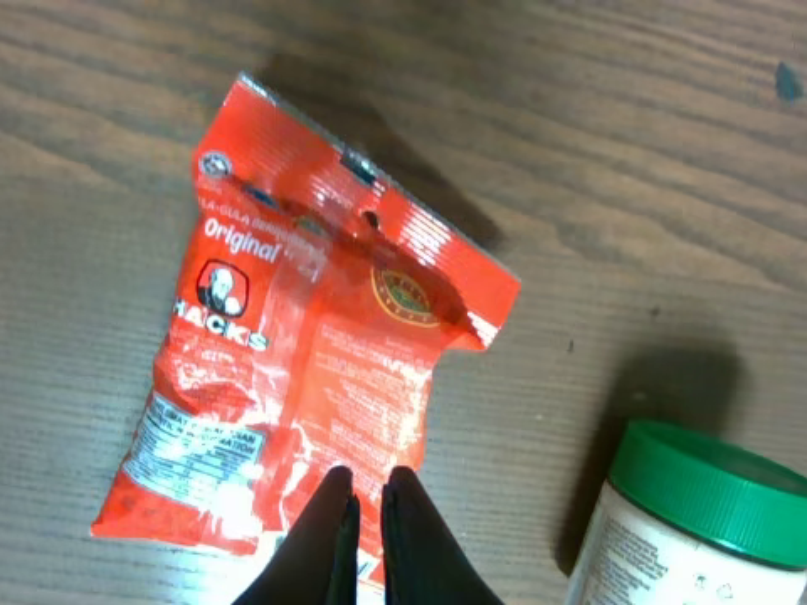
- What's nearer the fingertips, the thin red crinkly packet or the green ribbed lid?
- the thin red crinkly packet
